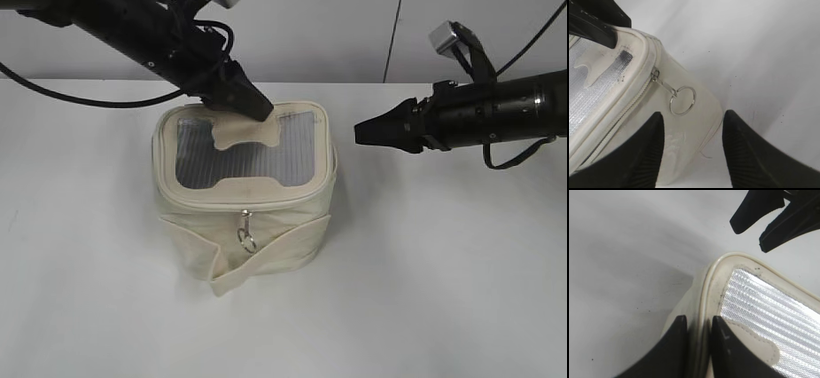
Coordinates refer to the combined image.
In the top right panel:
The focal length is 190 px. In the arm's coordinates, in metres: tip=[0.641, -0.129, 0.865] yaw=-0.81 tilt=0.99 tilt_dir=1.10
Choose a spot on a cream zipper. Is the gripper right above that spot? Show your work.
Cream zipper: at (628, 107)
Spot straight below the gripper: (743, 155)
Error right in the image ≈ -0.041 m
Error up in the image ≈ 0.015 m
Image right, in the arm's axes = (cos(yaw), sin(yaw)) = (cos(-0.81), sin(-0.81)) = (0.689, -0.724)
Image up, in the arm's axes = (-sin(yaw), cos(yaw)) = (0.724, 0.689)
Move = error right * image right + error up * image up = -0.041 * (0.689, -0.724) + 0.015 * (0.724, 0.689) = (-0.017, 0.040) m
Goal = tip + move = (0.641, -0.129) + (-0.017, 0.040) = (0.624, -0.089) m
Distance to move = sqrt((-0.017)^2 + 0.040^2) = 0.043 m
Lined up (within 0.02 m)? 0.043 >= 0.02, so no
